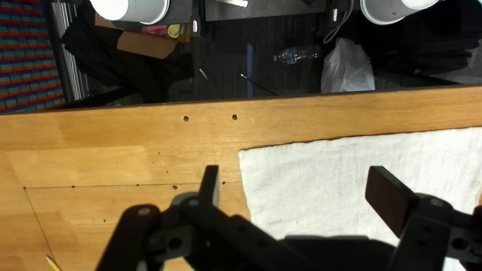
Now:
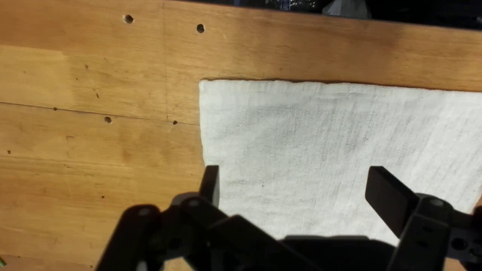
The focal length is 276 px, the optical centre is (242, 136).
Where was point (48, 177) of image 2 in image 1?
hidden
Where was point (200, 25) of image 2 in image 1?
[234, 115]
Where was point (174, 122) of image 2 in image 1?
[223, 182]
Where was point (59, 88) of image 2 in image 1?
[140, 170]
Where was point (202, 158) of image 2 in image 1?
[246, 206]
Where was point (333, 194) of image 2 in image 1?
[355, 222]
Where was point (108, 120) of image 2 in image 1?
[175, 188]
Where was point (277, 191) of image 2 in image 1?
[309, 225]
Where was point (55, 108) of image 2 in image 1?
[137, 184]
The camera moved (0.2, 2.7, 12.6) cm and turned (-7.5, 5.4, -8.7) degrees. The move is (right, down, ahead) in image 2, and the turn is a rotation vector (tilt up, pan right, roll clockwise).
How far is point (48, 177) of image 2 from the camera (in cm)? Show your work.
In image 1: hidden, so can't triangulate
Estimated depth: about 41.9 cm
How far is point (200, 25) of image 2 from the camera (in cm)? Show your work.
In image 1: (234, 115)
Lens distortion: small
Corrected for the turn = (234, 115) rotated by (7.5, -5.4, 8.7) degrees = (214, 75)
Shift in y = 75 - 25 = 50 px
Pixels from centre = 75 - 136 = -61 px
Depth = (focal length * move down - pixels from centre * move ahead) / shift = (276 * 2.7 - (-61) * 12.6) / 50 = (745.2 - (-768.6)) / 50 = 1513.8 / 50 = 30.3 cm
